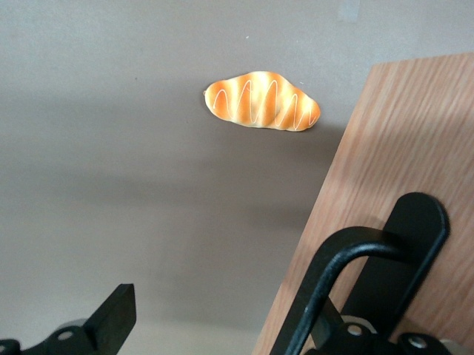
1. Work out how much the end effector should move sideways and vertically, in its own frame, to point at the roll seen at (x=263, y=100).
3.9 centimeters to the right, then 11.4 centimeters up
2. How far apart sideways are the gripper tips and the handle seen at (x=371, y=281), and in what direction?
7.5 centimeters to the right
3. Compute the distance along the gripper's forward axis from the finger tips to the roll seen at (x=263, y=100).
About 16.9 centimeters
